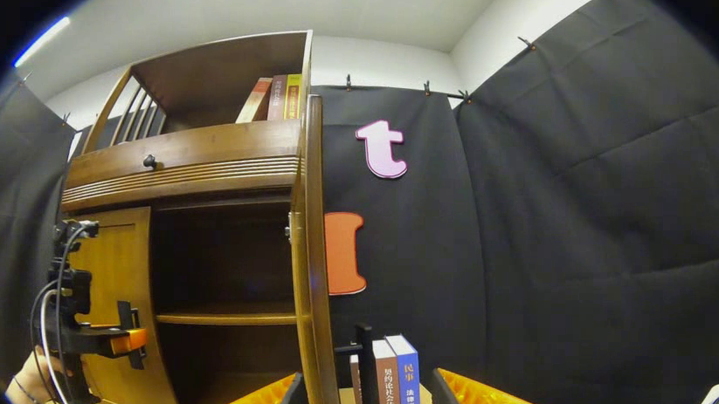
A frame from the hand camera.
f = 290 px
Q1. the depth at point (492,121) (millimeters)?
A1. It's about 1040 millimeters away.

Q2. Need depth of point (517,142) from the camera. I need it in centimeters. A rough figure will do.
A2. That's 89 centimeters.

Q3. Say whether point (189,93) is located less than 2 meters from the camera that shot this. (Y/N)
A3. Y

